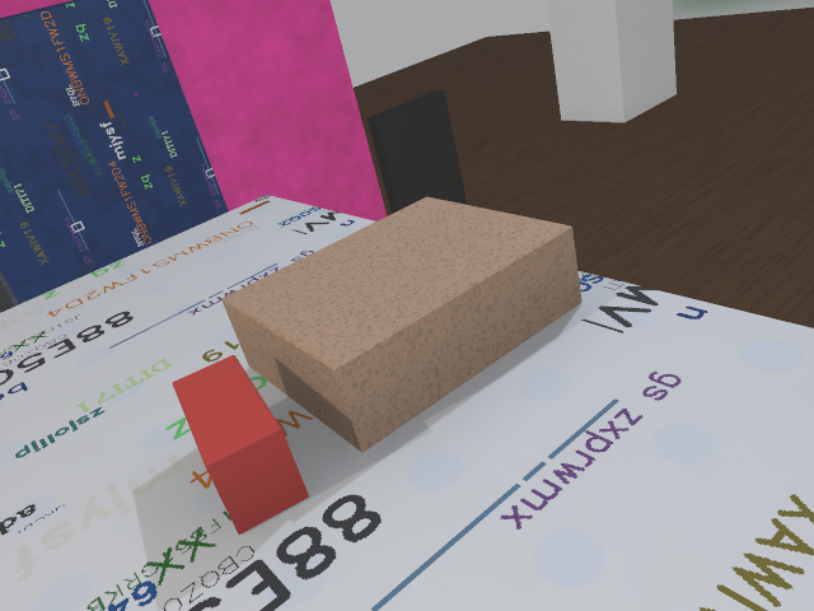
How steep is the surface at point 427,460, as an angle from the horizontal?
0 deg.
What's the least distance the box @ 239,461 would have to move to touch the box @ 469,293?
14 millimetres.
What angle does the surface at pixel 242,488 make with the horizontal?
90 deg.
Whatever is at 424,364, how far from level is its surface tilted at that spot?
90 deg.
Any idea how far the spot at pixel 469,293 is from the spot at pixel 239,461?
102 millimetres.
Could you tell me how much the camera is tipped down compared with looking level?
27 deg.
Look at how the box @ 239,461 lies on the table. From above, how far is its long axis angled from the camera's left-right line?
62 deg.
